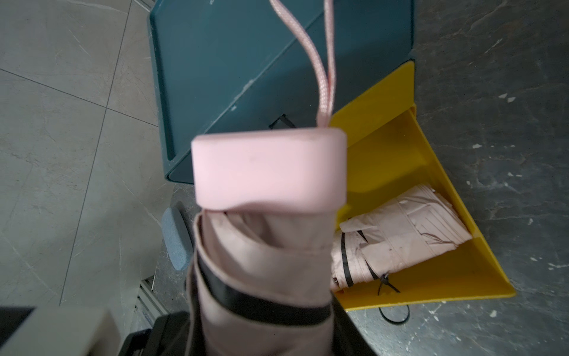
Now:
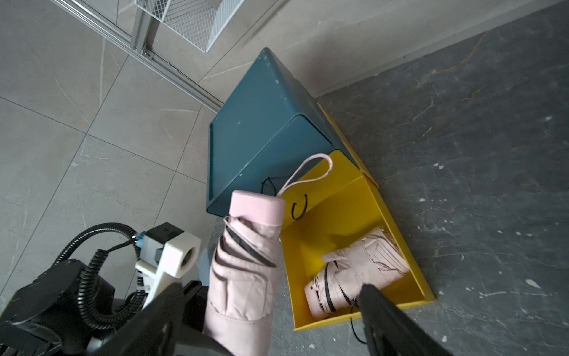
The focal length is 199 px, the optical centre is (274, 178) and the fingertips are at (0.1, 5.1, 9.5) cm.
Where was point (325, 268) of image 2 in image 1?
[341, 238]
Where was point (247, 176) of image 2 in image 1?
[245, 110]
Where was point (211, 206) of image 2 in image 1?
[175, 171]
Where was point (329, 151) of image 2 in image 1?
[397, 62]
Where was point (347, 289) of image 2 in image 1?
[376, 265]
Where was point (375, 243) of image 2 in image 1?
[424, 210]
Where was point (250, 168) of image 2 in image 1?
[253, 94]
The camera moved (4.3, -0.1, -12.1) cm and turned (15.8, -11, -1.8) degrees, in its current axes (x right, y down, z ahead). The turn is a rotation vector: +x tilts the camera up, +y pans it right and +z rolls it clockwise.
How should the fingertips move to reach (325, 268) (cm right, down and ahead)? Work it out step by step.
Same point in image 1: (341, 238)
Lens distortion: small
Corrected for the turn = (341, 238) rotated by (-15.8, 11, 1.8) degrees = (398, 319)
Shift in x = 398 − 325 = 73 px
Pixels from centre = 398 − 274 = 124 px
Depth = (focal length × move right − pixels from centre × move ahead) ÷ shift = (199 × 4.3 − 124 × (-12.1)) ÷ 73 = (855.7 − (-1500.4)) ÷ 73 = 2356.1 ÷ 73 = 32.3 cm
Right of the camera ≈ 8.4 cm
Down from the camera ≈ 13.7 cm
Offset = (right, down, depth) − fingertips = (8.4, 13.7, 32.3) − (0.1, 5.1, 9.5) = (8.3, 8.6, 22.8) cm
Would the fingertips close on that exact spot? no
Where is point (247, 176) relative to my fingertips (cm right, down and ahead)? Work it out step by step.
Same point in image 1: (245, 110)
Lens distortion: small
Corrected for the turn = (245, 110) rotated by (-15.8, 11, 1.8) degrees = (285, 168)
Shift in x = 285 − 247 = 38 px
Pixels from centre = 285 − 274 = 11 px
Depth = (focal length × move right − pixels from centre × move ahead) ÷ shift = (199 × 4.3 − 11 × (-12.1)) ÷ 38 = (855.7 − (-133.1)) ÷ 38 = 988.8 ÷ 38 = 26.0 cm
Right of the camera = (x − centre x) × depth ÷ focal length = (247 − 274) × 26.0 ÷ 199 = -3.5 cm
Down from the camera = (y − centre y) × depth ÷ focal length = (176 − 178) × 26.0 ÷ 199 = -0.3 cm
Offset = (right, down, depth) − fingertips = (-3.5, -0.3, 26.0) − (0.1, 5.1, 9.5) = (-3.6, -5.4, 16.5) cm
Would the fingertips close on that exact spot? no
